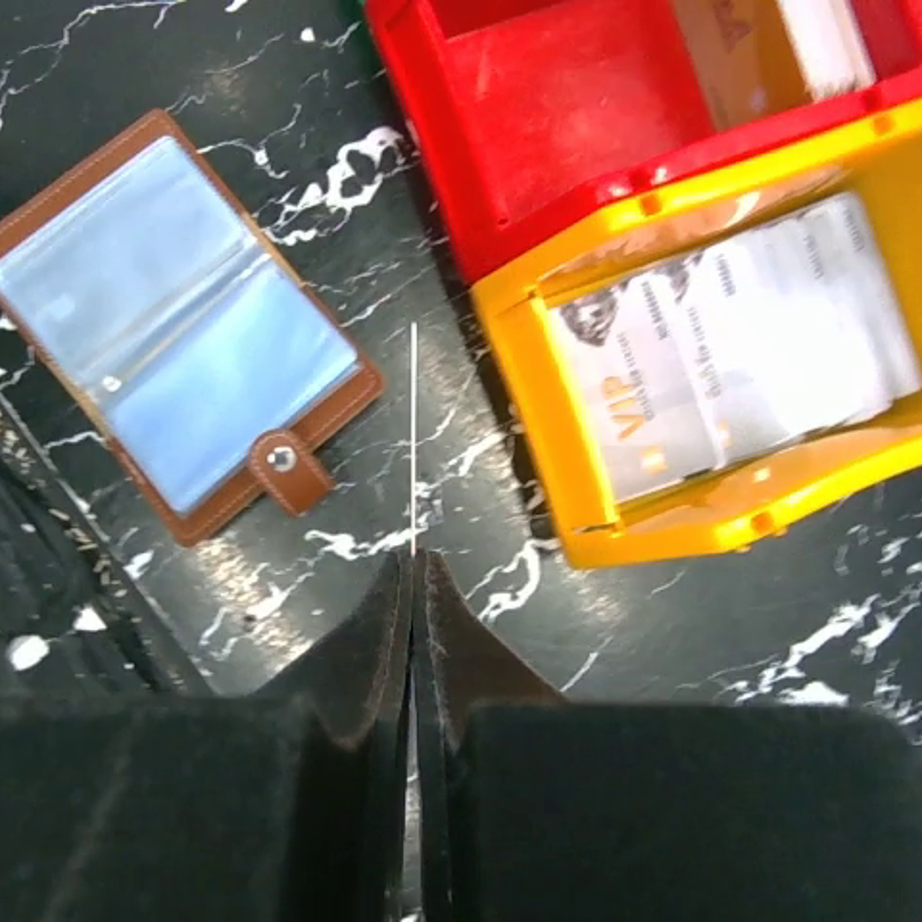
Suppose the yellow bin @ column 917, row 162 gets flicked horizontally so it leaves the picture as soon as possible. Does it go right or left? Right
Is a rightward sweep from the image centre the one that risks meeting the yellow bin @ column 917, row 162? Yes
